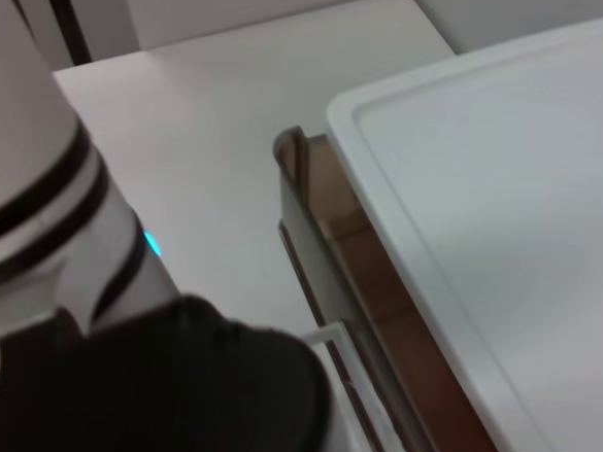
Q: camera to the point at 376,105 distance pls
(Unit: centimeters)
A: 35.7 cm
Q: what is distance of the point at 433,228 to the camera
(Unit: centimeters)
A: 30.9 cm
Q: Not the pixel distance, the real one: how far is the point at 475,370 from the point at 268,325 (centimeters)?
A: 33.5 cm
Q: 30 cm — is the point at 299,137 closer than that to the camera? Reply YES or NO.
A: NO
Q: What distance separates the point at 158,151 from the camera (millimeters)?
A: 709 mm
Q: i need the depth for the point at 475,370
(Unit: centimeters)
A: 26.6 cm
